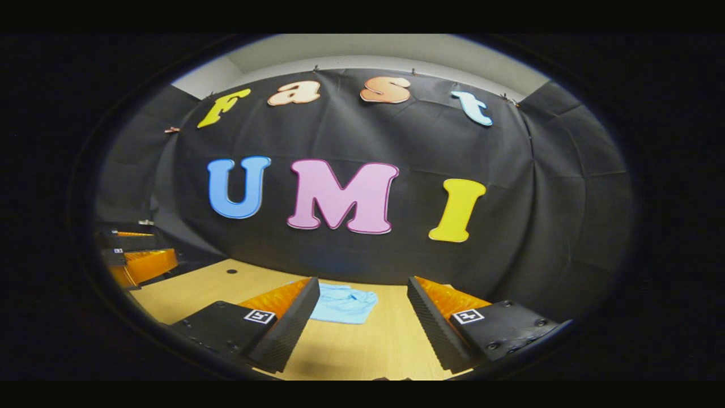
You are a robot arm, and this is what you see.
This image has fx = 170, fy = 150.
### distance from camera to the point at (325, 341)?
roughly 33.9cm

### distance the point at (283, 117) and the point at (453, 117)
roughly 66.4cm

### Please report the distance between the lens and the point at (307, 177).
roughly 54.2cm

